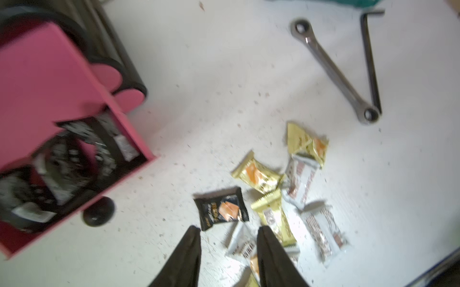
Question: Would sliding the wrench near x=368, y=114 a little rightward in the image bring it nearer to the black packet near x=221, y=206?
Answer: No.

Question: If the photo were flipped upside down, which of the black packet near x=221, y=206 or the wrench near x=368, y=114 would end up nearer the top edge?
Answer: The black packet.

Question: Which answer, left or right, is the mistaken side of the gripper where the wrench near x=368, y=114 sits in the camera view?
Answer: Left.

